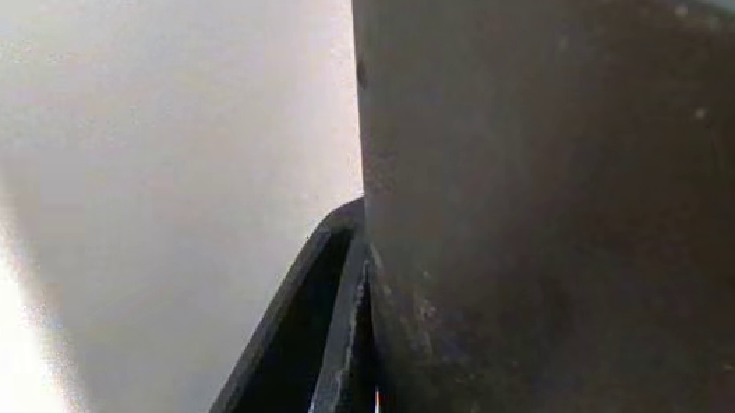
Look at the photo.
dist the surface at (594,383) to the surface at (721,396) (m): 0.013
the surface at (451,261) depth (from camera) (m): 0.094
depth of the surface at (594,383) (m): 0.090
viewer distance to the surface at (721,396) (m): 0.083
